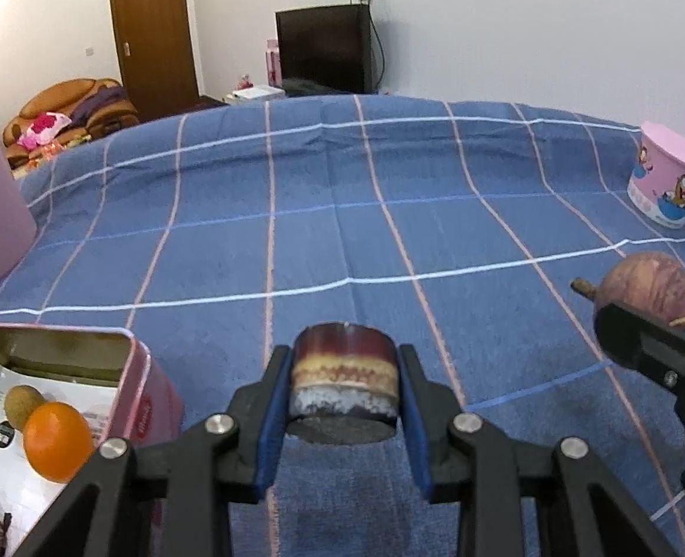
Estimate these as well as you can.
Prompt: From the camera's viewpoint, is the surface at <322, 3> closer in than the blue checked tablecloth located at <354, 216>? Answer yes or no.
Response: No.

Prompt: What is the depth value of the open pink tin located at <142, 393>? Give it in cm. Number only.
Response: 12.1

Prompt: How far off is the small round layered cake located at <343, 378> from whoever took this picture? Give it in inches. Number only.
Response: 3.7

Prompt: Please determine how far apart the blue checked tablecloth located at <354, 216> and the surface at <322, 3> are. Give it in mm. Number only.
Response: 1933

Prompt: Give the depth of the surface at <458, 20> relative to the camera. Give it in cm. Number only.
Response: 102.0

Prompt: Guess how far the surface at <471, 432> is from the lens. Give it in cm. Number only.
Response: 7.4

